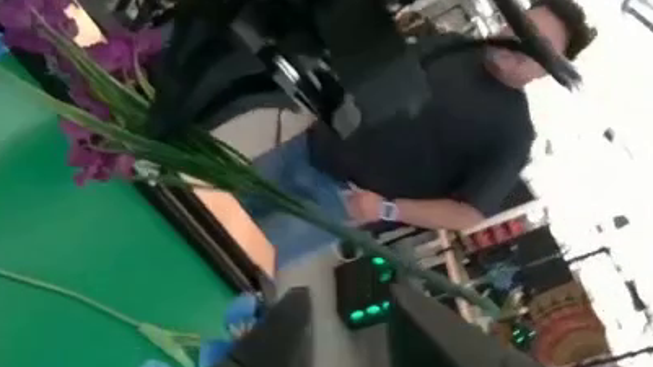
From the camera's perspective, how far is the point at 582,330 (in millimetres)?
3652

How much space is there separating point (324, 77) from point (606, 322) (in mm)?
4042

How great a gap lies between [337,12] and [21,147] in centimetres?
40.3

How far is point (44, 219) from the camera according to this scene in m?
0.491

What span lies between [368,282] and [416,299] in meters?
3.634

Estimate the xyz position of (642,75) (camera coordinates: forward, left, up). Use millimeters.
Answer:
(4363, -2480, 838)

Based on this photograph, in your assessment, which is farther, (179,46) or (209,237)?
(209,237)

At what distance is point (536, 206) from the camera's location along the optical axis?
14.486ft

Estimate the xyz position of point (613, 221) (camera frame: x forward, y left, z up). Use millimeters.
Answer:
(4196, -2208, -298)

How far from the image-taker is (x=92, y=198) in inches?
22.23

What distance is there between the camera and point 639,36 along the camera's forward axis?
14.345 feet

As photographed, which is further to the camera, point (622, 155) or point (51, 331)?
point (622, 155)

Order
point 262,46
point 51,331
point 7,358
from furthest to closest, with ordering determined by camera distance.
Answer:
1. point 51,331
2. point 7,358
3. point 262,46

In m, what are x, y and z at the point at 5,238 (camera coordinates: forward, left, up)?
(0.441, 0.284, -0.049)

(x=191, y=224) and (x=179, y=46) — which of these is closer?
(x=179, y=46)

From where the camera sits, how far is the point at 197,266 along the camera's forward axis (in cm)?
70.4

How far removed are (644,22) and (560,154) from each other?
115.9 centimetres

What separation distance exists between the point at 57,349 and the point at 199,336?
8.66 inches

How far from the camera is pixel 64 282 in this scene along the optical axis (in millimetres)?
479

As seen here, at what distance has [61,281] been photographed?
47.8 cm

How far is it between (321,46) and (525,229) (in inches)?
170.95

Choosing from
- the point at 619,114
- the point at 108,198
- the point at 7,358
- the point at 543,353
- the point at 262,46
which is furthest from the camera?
the point at 619,114

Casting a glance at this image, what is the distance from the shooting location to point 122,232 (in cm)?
59.1
